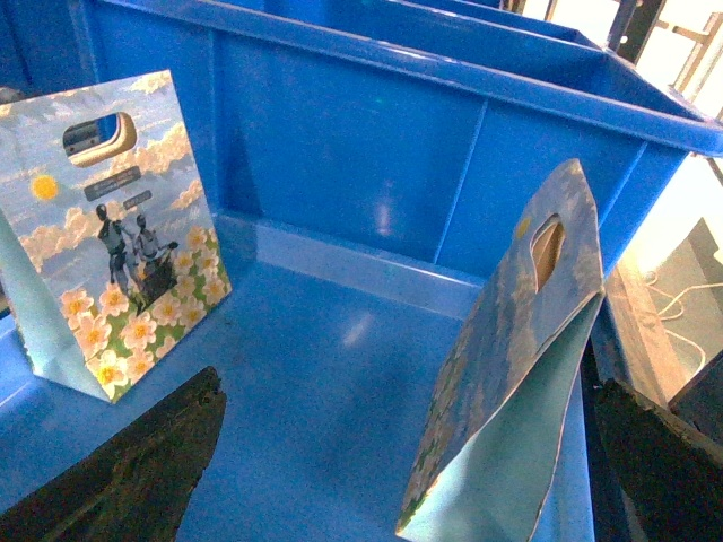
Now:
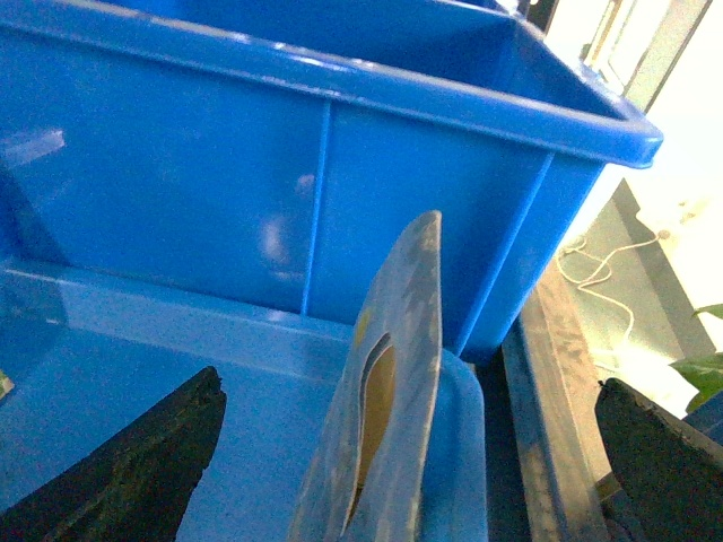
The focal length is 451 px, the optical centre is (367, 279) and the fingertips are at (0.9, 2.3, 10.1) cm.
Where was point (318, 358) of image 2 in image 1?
[444, 296]
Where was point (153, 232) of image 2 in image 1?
[331, 191]
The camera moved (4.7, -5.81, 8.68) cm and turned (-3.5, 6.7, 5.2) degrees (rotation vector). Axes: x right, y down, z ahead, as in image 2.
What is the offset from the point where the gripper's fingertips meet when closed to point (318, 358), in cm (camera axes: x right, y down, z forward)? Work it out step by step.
Same point in image 1: (444, 296)
Lens distortion: small
Without the rotation = (444, 296) rotated by (3.5, -6.7, -5.2) degrees = (391, 264)
Disparity in y = 264 - 358 = -94 px
Pixels from centre = 264 - 279 = -15 px
Depth = (focal length * move down - pixels from centre * move ahead) / disparity = (451 * (-5.81) - (-15) * 8.68) / (-94) = (-2620.31 - (-130.2)) / (-94) = -2490.11 / (-94) = 26.5 cm
Right of the camera = (x - centre x) * depth / focal length = (318 - 367) * 26.5 / 451 = -2.9 cm
Down from the camera = (y - centre y) * depth / focal length = (358 - 279) * 26.5 / 451 = 4.6 cm
Offset = (right, down, depth) - fingertips = (-2.9, 4.6, 26.5) - (0.9, 2.3, 10.1) = (-3.8, 2.3, 16.4) cm
Between the fingers? no
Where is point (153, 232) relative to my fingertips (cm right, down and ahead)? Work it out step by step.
Same point in image 1: (331, 191)
Lens distortion: small
Without the rotation = (331, 191) rotated by (3.5, -6.7, -5.2) degrees = (267, 166)
Disparity in x = 267 - 153 = 114 px
Pixels from centre = 267 - 367 = -100 px
Depth = (focal length * move right - pixels from centre * move ahead) / disparity = (451 * 4.7 - (-100) * 8.68) / 114 = (2119.7 - (-868)) / 114 = 2987.7 / 114 = 26.2 cm
Right of the camera = (x - centre x) * depth / focal length = (153 - 367) * 26.2 / 451 = -12.4 cm
Down from the camera = (y - centre y) * depth / focal length = (232 - 279) * 26.2 / 451 = -2.7 cm
Offset = (right, down, depth) - fingertips = (-12.4, -2.7, 26.2) - (0.9, 2.3, 10.1) = (-13.3, -5.0, 16.1) cm
Between the fingers? no
